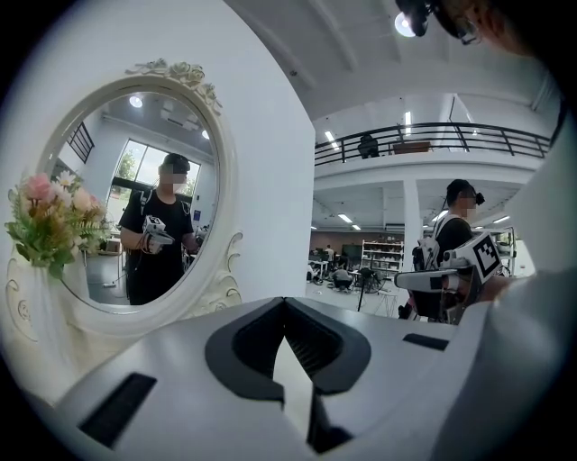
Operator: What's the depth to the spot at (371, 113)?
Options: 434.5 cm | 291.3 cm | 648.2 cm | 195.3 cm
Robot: 291.3 cm
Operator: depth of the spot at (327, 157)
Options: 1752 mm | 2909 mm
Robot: 2909 mm
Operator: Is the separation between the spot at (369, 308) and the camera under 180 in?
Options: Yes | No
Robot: Yes
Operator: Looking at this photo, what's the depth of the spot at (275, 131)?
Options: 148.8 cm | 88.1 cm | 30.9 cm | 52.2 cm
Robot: 52.2 cm
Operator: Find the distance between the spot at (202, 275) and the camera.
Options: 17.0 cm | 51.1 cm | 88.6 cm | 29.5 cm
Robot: 29.5 cm
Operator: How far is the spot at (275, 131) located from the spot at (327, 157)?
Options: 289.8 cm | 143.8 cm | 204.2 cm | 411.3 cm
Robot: 289.8 cm
